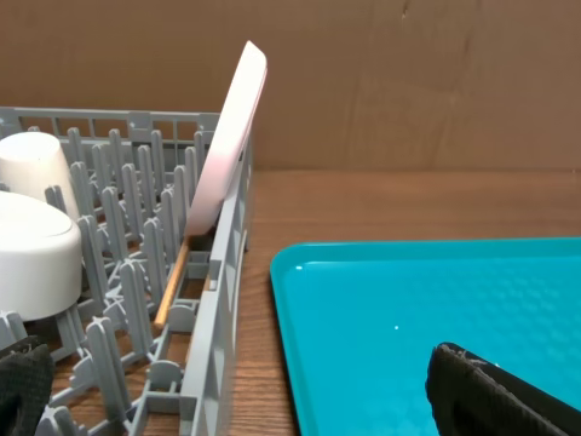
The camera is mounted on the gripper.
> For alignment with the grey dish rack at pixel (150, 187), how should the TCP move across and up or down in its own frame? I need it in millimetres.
left 113; down 105
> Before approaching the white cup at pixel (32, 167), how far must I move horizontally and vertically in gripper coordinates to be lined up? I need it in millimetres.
left 190; down 42
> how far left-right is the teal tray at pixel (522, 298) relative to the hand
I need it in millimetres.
right 261
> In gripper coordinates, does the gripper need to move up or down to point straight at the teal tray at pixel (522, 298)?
down
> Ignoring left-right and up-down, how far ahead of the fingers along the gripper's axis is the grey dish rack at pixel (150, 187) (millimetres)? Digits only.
380
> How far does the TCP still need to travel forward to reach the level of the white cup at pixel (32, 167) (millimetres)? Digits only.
266
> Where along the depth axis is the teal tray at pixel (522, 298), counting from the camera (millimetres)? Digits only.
363
